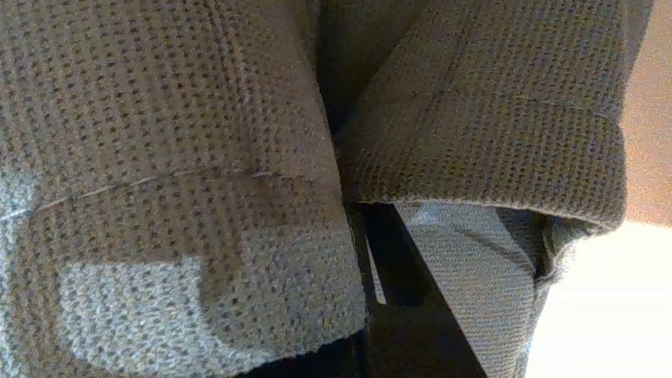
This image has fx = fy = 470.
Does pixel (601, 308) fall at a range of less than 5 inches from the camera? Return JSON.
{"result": false}

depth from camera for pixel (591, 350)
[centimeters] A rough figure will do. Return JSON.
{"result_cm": 21}

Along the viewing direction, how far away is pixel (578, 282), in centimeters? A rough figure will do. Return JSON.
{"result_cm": 21}

